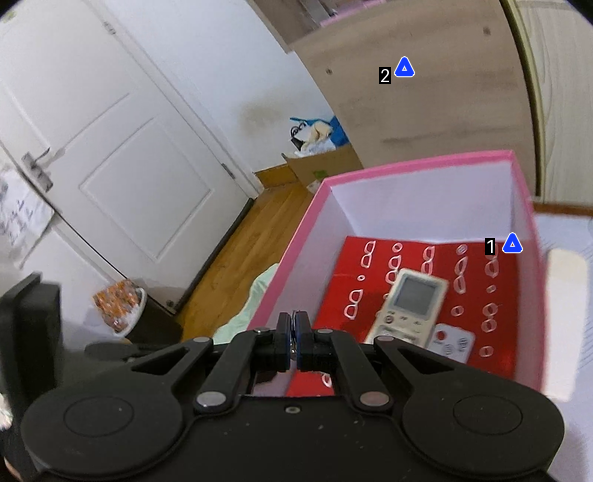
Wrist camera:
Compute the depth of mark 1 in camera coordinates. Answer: 21.3 centimeters
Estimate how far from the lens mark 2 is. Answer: 41.1 centimeters
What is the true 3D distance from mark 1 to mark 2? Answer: 41.0 centimeters
